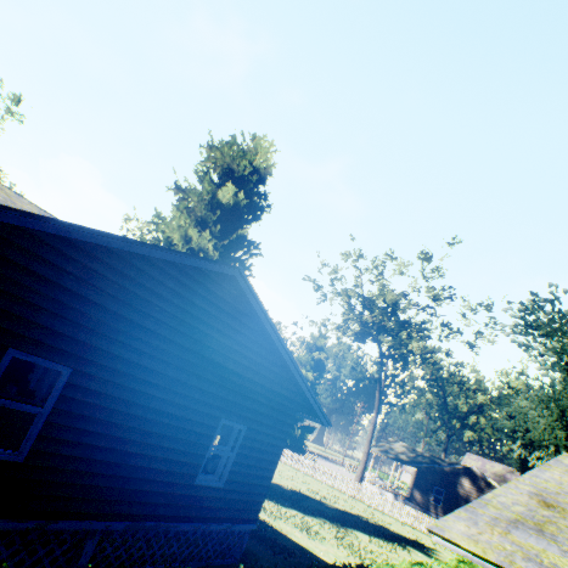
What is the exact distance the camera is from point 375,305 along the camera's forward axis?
3645cm

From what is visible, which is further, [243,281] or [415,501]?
[415,501]

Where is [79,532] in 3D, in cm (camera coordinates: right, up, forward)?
(-382, -463, 700)

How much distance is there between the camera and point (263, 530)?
14.3 meters

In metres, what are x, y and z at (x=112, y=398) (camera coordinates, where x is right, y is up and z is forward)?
(-3.22, -2.15, 7.18)

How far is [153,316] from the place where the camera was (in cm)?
770

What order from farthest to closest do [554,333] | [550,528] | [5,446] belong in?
[554,333]
[5,446]
[550,528]

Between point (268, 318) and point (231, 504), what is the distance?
16.8ft

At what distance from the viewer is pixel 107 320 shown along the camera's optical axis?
6.98 meters

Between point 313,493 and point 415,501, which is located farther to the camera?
point 415,501

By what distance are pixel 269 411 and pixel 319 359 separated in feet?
128

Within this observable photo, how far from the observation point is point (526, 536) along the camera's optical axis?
15.4 feet

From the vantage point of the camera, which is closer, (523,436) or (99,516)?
(99,516)

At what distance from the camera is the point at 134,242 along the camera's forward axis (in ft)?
21.7

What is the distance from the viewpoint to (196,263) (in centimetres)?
774

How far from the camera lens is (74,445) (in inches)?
264

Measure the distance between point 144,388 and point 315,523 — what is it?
15.5 meters

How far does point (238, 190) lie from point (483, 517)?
21.7m

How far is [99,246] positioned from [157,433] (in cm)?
402

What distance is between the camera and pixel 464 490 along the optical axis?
3698cm

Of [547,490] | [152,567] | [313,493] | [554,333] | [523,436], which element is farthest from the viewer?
[523,436]

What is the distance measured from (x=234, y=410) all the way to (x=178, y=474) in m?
1.95

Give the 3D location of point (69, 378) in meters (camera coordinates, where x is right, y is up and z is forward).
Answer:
(-3.66, -1.63, 6.56)
